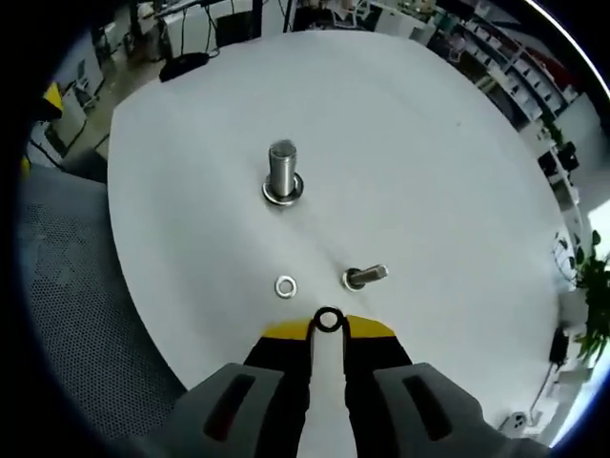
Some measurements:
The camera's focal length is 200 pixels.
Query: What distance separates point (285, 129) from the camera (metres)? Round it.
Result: around 0.22 m
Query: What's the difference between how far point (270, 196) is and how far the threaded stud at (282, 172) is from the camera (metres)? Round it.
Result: around 0.03 m
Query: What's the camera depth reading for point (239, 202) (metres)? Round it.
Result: around 0.18 m
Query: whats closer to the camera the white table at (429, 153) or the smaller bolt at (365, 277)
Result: the smaller bolt
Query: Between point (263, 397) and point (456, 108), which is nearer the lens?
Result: point (263, 397)
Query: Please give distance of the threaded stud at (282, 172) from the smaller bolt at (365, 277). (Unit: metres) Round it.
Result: around 0.10 m
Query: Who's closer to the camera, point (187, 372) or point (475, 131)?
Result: point (187, 372)
